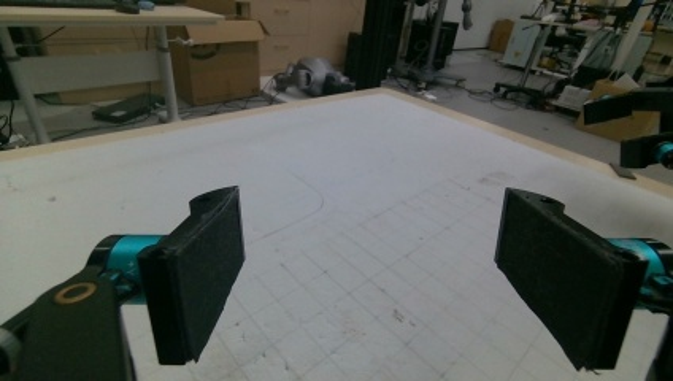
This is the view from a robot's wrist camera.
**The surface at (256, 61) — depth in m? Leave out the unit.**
2.48

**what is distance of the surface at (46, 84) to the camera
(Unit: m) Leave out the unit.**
1.47

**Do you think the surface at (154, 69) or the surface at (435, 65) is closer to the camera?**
surface at (154, 69)

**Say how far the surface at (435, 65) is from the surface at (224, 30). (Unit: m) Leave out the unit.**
2.38

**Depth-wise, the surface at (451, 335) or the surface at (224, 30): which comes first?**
surface at (451, 335)

